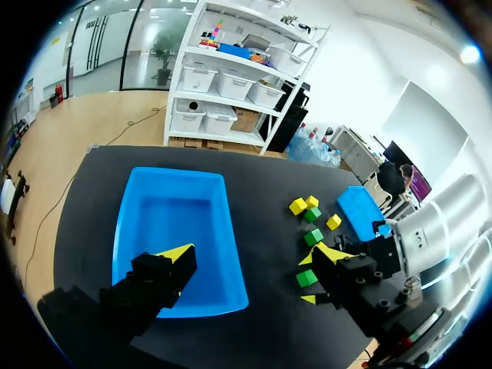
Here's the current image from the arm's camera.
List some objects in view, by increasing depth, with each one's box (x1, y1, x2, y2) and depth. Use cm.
green cube: [296, 269, 317, 288], 26.5 cm
large blue plastic tray: [112, 168, 248, 318], 27.1 cm
green cube: [304, 228, 324, 247], 34.7 cm
yellow cube: [289, 198, 308, 215], 40.0 cm
green cube: [304, 207, 321, 223], 40.4 cm
yellow cube: [326, 214, 341, 231], 41.3 cm
yellow cube: [305, 195, 319, 210], 42.5 cm
large blue plastic tray: [337, 186, 391, 241], 44.7 cm
white metal shelf: [184, 46, 298, 85], 106.1 cm
white storage bin: [182, 62, 218, 92], 107.2 cm
white storage bin: [267, 47, 307, 78], 112.9 cm
white storage bin: [218, 68, 255, 101], 120.4 cm
white metal shelf: [175, 81, 281, 117], 123.3 cm
white storage bin: [173, 98, 206, 132], 133.9 cm
white storage bin: [248, 81, 286, 109], 136.7 cm
white storage bin: [204, 103, 238, 135], 144.5 cm
cardboard box: [231, 107, 259, 133], 169.7 cm
white metal shelf: [168, 121, 264, 147], 182.1 cm

